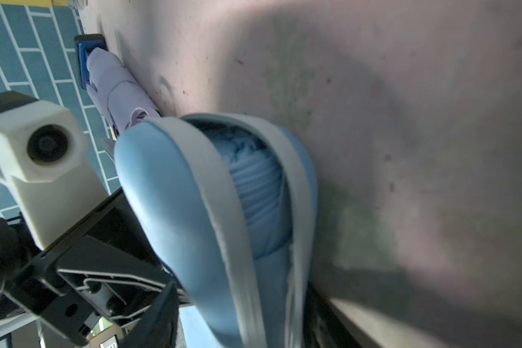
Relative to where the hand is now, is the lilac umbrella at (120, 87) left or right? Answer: left
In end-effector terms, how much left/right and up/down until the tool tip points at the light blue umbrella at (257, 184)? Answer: right: 0.007 m, up: 0.057 m
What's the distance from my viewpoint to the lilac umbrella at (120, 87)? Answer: approximately 0.191 m
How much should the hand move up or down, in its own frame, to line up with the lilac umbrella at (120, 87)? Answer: up: 0.068 m
